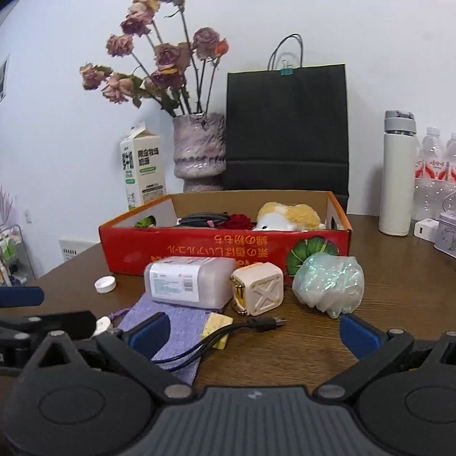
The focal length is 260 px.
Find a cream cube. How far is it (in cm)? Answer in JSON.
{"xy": [259, 289], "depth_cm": 24.6}
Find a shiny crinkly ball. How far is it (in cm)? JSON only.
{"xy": [329, 281], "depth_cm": 22.3}
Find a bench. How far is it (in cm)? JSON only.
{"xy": [413, 302], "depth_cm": 25.3}
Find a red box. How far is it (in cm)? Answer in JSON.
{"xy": [199, 251], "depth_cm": 29.8}
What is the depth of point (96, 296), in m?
0.290
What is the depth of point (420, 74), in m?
0.409
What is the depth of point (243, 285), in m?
0.241
